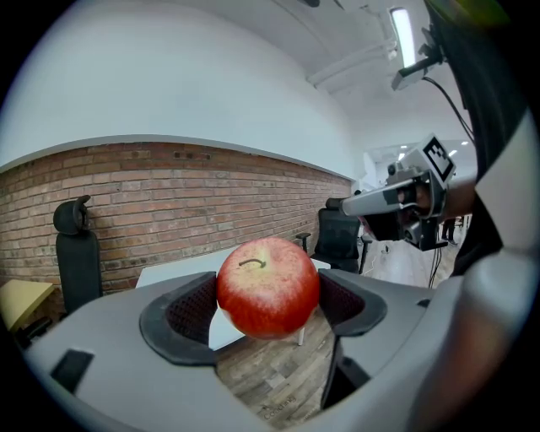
Query: I need the actual distance from the red apple at column 268, row 287 to the point at column 175, row 206, not the on-screen one.
Result: approx. 76.9 cm
Query: I need the actual distance from the point at column 291, row 231 to the point at column 268, row 269, not the on-screen one.
Result: approx. 121.5 cm
Query: I need the actual distance from the point at column 285, row 223 to the point at column 339, row 113, not the on-screen one.
Result: approx. 231.5 cm
Query: I need the actual distance from the point at column 263, row 267 to the point at column 261, row 232, not the on-screen one.
Result: approx. 95.4 cm
